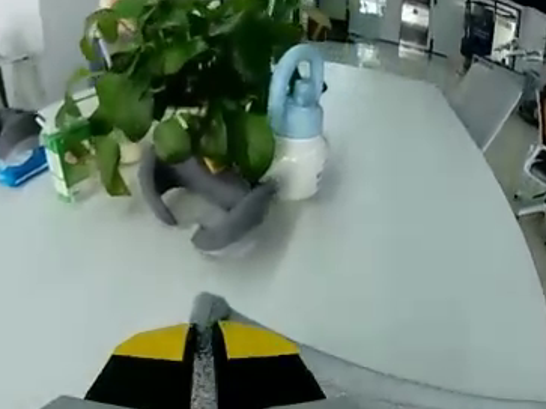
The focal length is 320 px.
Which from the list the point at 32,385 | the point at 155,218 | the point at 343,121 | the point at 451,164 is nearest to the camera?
the point at 32,385

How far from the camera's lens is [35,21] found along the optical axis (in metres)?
1.88

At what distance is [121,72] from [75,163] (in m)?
0.15

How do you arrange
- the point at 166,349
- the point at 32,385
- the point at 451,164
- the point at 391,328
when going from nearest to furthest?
1. the point at 166,349
2. the point at 32,385
3. the point at 391,328
4. the point at 451,164

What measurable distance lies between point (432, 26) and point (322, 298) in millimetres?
6734

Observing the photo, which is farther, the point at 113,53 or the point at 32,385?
the point at 113,53

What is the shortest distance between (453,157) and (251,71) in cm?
55.0

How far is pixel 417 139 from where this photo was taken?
2.287 ft

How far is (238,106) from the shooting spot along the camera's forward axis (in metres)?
0.34

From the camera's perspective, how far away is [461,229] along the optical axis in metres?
0.43

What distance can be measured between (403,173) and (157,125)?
0.43m

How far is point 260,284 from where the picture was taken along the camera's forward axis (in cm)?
33.0

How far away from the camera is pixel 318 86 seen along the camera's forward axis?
0.42m

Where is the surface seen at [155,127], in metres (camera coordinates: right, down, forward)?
(-0.129, -0.086, 0.329)

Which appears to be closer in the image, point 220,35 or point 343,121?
point 220,35

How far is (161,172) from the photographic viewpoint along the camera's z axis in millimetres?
387

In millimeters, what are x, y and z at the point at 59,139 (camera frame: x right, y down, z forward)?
(-280, -84, 347)

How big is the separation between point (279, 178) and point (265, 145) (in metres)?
0.09

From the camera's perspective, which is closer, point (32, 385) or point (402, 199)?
point (32, 385)

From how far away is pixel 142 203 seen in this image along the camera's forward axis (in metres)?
0.42

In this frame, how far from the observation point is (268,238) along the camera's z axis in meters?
0.39

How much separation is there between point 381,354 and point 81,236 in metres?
0.37

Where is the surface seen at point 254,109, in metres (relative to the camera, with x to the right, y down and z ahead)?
(-0.019, -0.106, 0.345)
